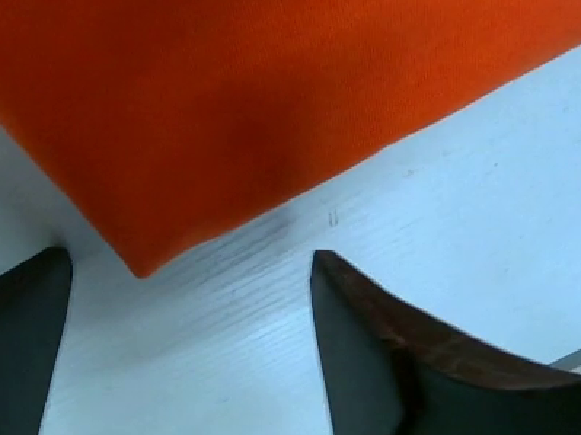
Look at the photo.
[INFO] end effector lateral offset to the orange cloth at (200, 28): 4 mm to the right.
